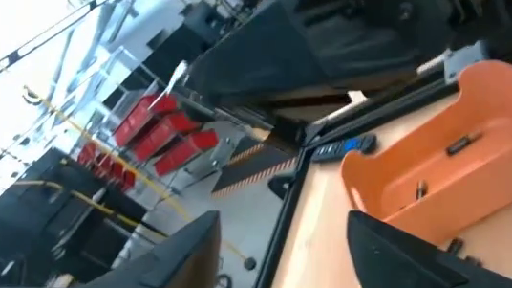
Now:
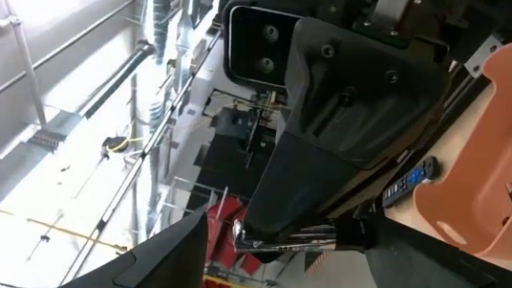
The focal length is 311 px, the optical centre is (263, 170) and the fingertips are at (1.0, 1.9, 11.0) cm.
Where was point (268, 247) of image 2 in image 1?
[205, 106]
